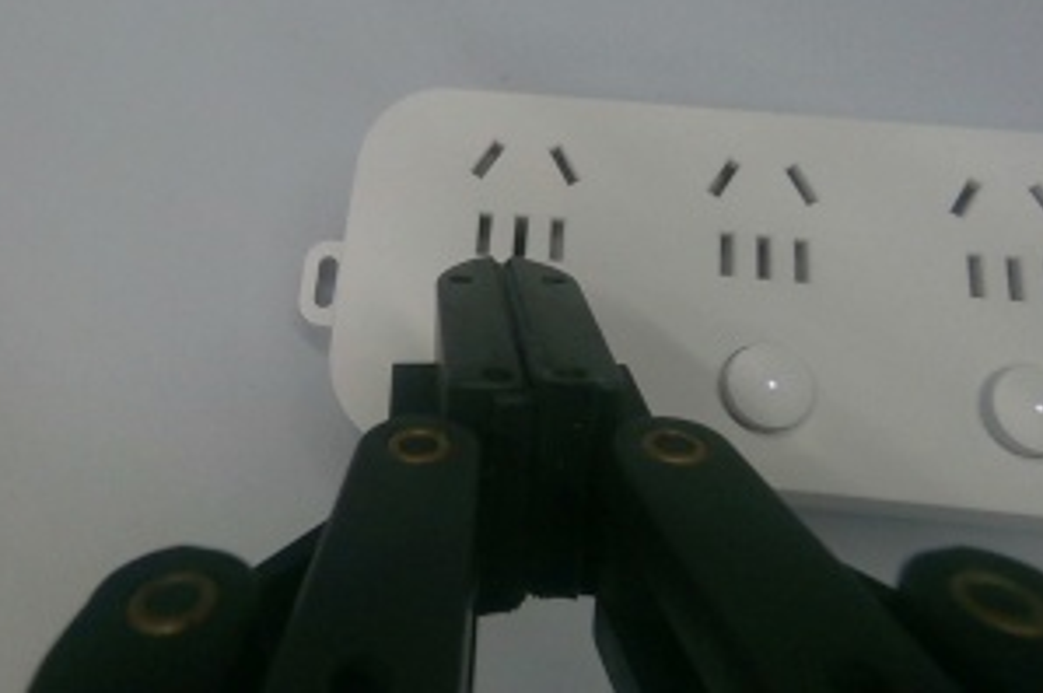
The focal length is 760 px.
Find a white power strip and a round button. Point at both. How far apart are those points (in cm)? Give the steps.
White power strip: at (869, 285), depth ≈ 12.9 cm
Round button: at (768, 386), depth ≈ 12.4 cm
Offset across the image ≈ 2.6 cm
Depth offset = 12.9 - 12.4 = 0.5 cm
Total distance = √(offset across the image² + depth offset²) = √(2.6² + 0.5²) = 2.6 cm
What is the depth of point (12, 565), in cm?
15.1
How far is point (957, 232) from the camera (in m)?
0.13
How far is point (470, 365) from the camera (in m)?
0.08
